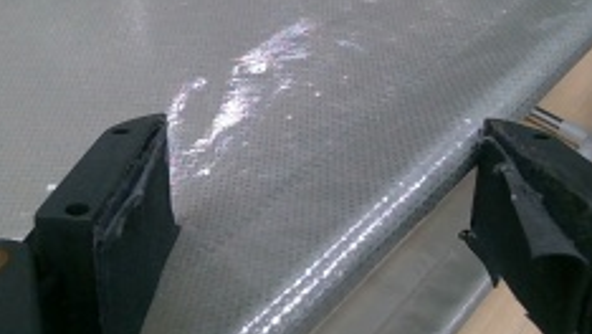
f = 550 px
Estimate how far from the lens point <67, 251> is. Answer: 6.9 cm
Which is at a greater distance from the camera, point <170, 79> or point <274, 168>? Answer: Point <170, 79>
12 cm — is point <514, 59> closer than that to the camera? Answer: No
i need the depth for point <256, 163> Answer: 13.8 cm
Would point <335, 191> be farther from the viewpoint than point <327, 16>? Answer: No
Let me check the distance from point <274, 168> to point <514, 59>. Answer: 7.8 cm
